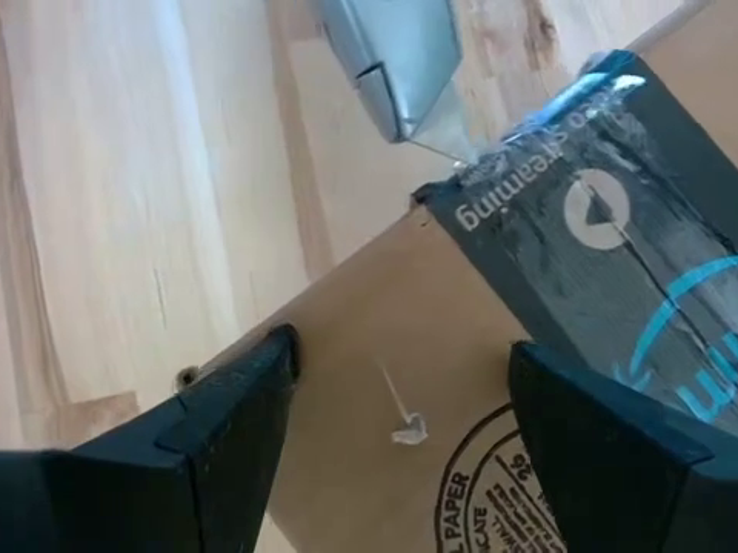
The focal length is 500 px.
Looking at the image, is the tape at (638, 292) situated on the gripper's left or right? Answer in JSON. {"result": "right"}
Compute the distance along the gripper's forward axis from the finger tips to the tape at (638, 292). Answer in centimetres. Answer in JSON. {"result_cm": 0.6}
